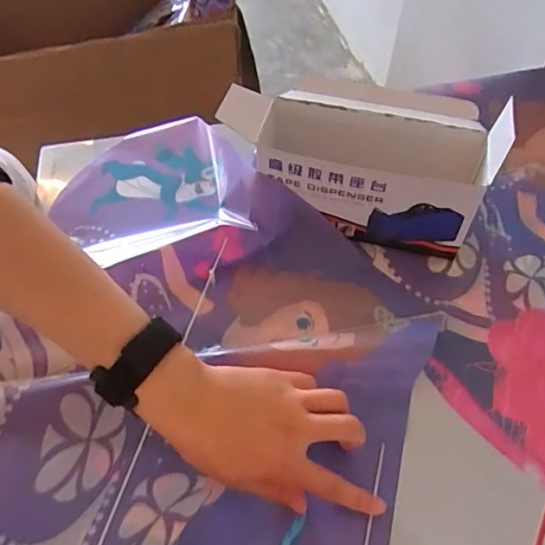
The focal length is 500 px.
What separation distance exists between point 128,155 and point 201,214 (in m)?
0.142

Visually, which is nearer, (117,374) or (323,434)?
(117,374)

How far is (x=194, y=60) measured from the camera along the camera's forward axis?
103.0 centimetres

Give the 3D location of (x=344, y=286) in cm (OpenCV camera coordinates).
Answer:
(7.1, 1.4, 49.3)

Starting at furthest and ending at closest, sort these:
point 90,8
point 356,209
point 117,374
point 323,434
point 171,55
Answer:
1. point 90,8
2. point 171,55
3. point 356,209
4. point 323,434
5. point 117,374

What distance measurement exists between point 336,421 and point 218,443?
0.085 meters

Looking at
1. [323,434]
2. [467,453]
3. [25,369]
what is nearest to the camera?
[323,434]

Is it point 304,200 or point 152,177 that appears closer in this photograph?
point 304,200

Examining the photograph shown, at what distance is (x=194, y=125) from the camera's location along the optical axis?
0.643m

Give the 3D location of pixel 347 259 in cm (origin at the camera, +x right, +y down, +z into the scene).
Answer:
(7.5, -1.3, 50.1)

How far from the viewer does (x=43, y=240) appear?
0.999 ft

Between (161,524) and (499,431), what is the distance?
0.891 ft

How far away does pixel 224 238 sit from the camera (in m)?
0.492

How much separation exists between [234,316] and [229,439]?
0.160m

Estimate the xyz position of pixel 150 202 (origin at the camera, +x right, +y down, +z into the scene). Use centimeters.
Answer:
(-13.9, -7.9, 56.9)

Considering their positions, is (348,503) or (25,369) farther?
(25,369)

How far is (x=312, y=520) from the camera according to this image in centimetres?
35.9

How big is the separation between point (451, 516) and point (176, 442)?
20.8cm

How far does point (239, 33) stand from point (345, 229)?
0.721 m

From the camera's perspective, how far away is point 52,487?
1.226ft

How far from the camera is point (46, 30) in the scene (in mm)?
1540

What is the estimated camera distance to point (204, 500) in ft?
1.209

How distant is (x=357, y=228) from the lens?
1.670 feet
